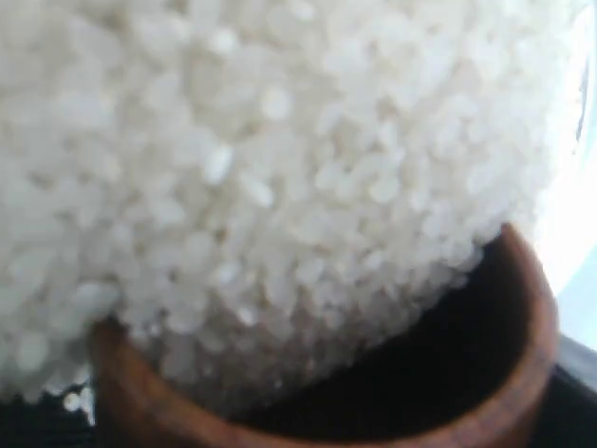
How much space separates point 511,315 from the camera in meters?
0.08

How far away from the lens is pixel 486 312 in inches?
3.39

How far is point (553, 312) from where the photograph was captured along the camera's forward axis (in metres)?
0.07

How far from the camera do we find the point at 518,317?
0.255 feet

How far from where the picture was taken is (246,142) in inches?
2.39

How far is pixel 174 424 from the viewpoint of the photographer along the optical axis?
0.06 metres

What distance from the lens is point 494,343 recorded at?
0.09 m

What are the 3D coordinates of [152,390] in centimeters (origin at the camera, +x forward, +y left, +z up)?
(5.8, 1.8, -2.0)

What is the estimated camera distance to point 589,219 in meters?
0.24

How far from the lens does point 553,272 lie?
0.851 ft
